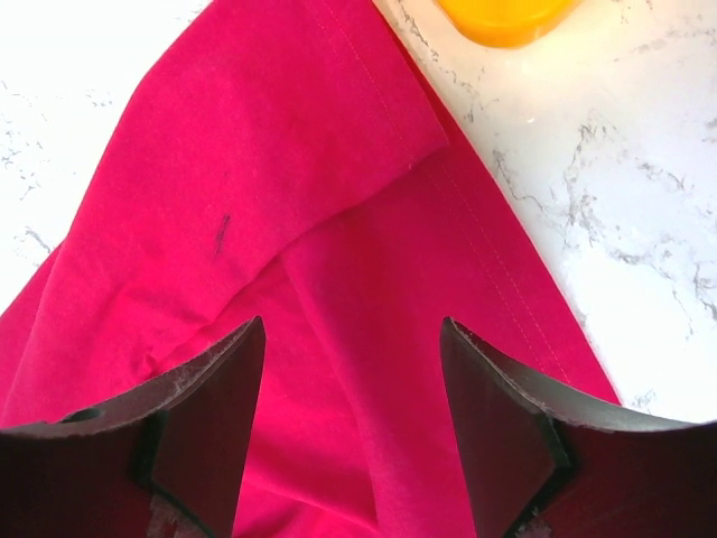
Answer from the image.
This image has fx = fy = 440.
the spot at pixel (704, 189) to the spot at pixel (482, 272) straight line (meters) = 0.08
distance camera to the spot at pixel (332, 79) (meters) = 0.18
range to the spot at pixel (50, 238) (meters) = 0.26
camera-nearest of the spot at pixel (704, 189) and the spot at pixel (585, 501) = spot at pixel (585, 501)
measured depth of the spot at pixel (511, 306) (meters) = 0.17
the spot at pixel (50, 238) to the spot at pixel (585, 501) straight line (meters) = 0.30
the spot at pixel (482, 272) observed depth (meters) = 0.17
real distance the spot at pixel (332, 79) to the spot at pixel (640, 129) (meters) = 0.12
